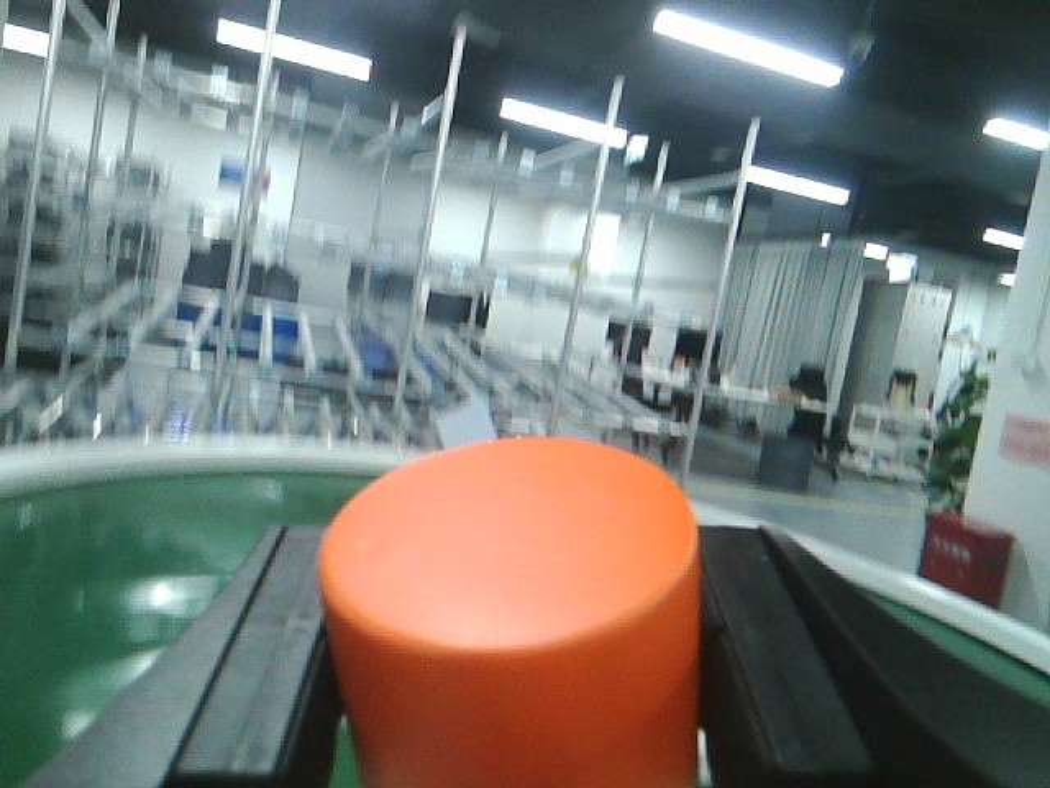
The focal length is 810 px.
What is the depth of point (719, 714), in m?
0.091
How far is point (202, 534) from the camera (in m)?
1.134
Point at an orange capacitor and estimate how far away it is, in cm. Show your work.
Pixel: (512, 581)
Opposite edges: (327, 613), (699, 613)
Size in pixels = 699 - 327 = 372 px
Actual size ≈ 4.3 cm
Depth = focal length · actual size / size in pixels = 810 · 4.3 / 372 = 9.4 cm
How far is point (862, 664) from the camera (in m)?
0.082
